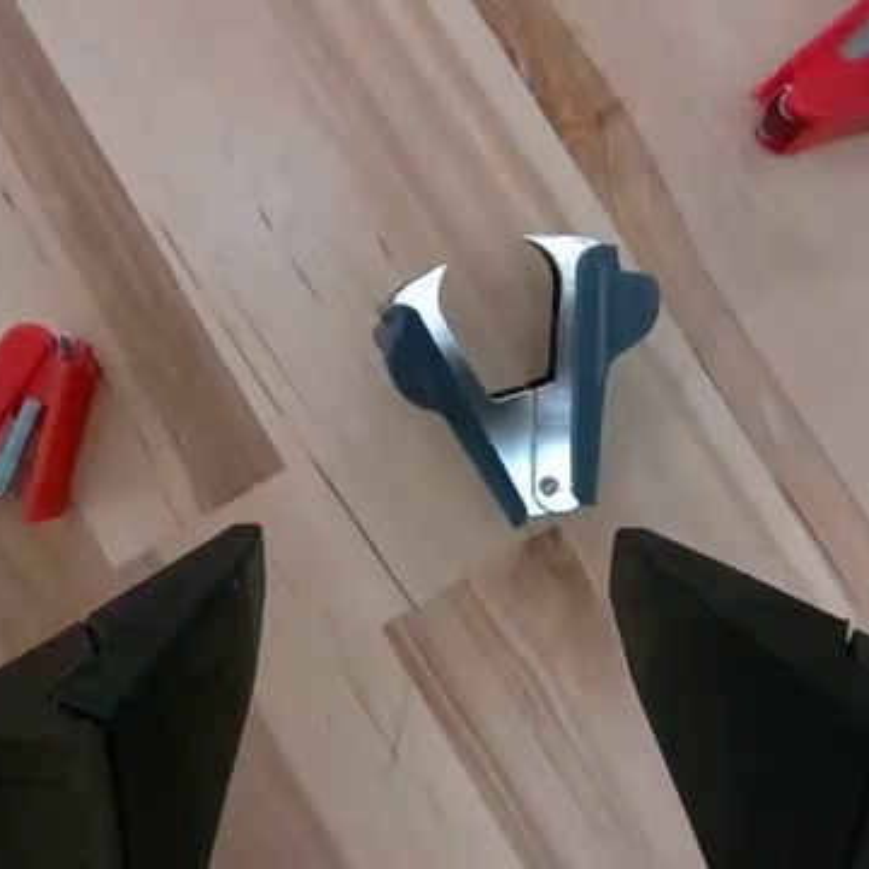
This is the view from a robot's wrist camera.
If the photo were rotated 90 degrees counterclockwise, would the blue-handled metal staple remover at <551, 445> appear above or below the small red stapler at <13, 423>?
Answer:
above
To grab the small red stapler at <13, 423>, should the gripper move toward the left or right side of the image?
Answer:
left
